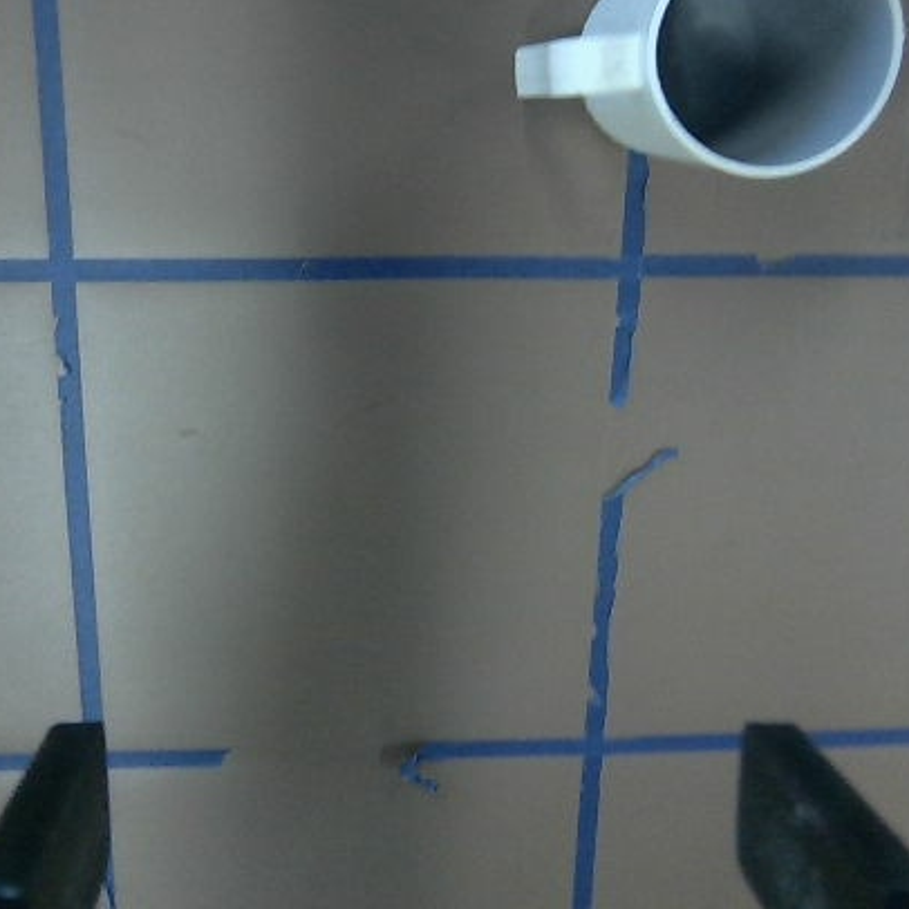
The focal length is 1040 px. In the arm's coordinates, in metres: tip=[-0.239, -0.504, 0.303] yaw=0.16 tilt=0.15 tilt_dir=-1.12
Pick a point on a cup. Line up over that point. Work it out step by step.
Cup: pixel (739, 57)
Spot straight below the gripper: (332, 333)
Gap right in the picture ≈ 0.167 m
Gap up in the picture ≈ 0.115 m
Picture right, in the arm's axes = (cos(yaw), sin(yaw)) = (cos(0.16), sin(0.16)) = (0.987, 0.159)
Picture up, in the arm's axes = (-sin(yaw), cos(yaw)) = (-0.159, 0.987)
Move = gap right * picture right + gap up * picture up = 0.167 * (0.987, 0.159) + 0.115 * (-0.159, 0.987) = (0.147, 0.140) m
Goal = tip + move = (-0.239, -0.504) + (0.147, 0.140) = (-0.092, -0.364) m
Distance to move = sqrt(0.147^2 + 0.140^2) = 0.203 m
Lined up before the move (within 0.02 m)? 0.203 >= 0.02, so no
